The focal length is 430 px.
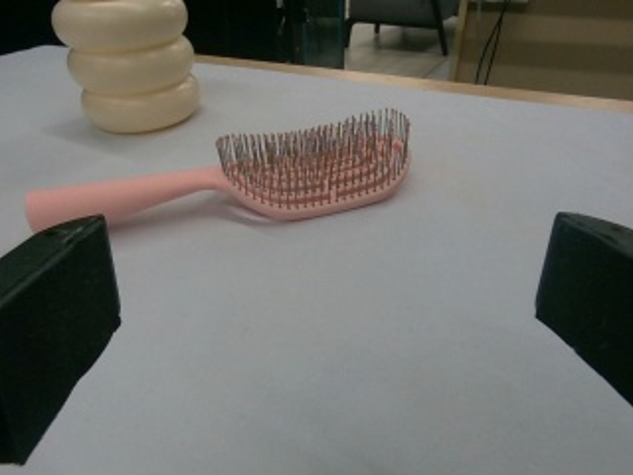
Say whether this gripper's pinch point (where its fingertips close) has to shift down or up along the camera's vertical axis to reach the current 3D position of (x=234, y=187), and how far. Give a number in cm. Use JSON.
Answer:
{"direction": "up", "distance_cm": 3.6}

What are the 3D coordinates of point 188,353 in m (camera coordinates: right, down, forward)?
(-0.052, 0.047, 0.171)

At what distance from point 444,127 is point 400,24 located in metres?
3.282

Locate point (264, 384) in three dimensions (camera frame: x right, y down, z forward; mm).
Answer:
(-20, 55, 159)

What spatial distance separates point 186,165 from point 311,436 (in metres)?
0.222

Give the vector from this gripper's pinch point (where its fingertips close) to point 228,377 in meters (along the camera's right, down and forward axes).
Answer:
(-0.037, 0.047, 0.049)

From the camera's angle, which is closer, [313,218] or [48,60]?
[313,218]

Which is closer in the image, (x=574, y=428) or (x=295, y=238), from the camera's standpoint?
(x=574, y=428)

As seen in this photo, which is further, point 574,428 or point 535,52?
point 535,52

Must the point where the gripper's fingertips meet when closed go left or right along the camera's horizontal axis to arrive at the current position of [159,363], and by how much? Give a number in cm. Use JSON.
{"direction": "left", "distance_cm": 6.6}

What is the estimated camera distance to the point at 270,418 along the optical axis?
0.148 meters

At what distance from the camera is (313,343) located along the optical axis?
0.175 meters

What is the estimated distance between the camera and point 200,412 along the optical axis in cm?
15.0

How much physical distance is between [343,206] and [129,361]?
140 millimetres

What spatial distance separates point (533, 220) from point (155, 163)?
252 millimetres

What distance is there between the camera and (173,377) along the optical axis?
16.2 cm

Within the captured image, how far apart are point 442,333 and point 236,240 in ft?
0.379

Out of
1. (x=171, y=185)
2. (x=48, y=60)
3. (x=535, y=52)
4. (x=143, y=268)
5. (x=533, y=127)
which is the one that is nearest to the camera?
(x=143, y=268)

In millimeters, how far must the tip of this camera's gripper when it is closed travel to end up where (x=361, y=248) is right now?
114

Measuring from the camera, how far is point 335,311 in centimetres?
18.9

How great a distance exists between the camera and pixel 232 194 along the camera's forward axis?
9.86 inches

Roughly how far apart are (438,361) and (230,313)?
89mm

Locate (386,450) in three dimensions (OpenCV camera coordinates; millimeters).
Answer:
(22, 68, 138)

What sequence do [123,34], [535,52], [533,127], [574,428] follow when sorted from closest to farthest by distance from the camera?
[574,428], [123,34], [533,127], [535,52]

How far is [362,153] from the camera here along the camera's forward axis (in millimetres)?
271

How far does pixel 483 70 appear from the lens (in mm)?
1451

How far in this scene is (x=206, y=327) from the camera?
0.598ft
